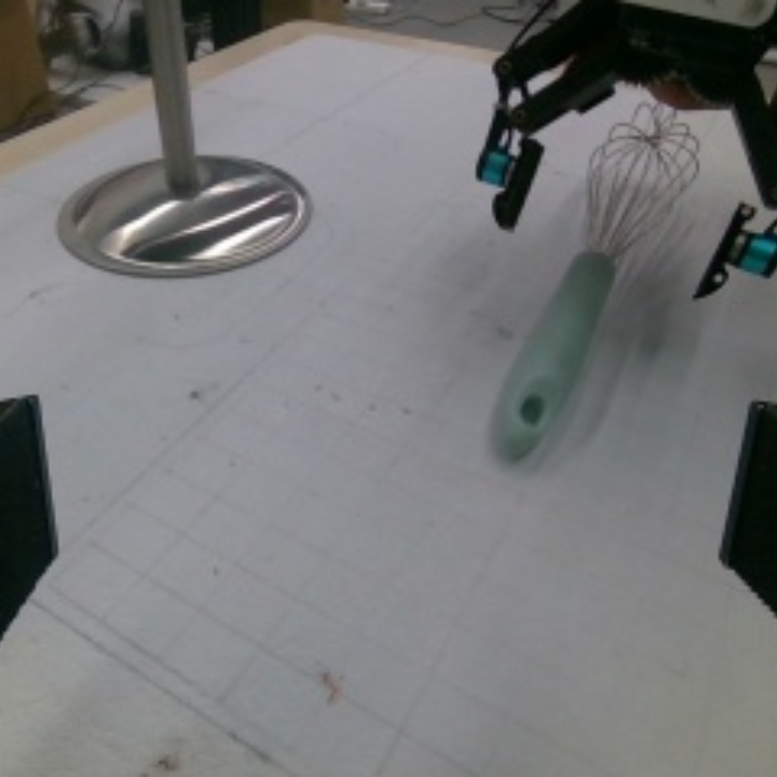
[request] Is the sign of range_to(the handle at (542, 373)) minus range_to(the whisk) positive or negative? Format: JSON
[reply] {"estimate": "negative"}
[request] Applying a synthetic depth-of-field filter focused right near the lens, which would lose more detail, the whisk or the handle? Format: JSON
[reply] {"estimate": "the whisk"}
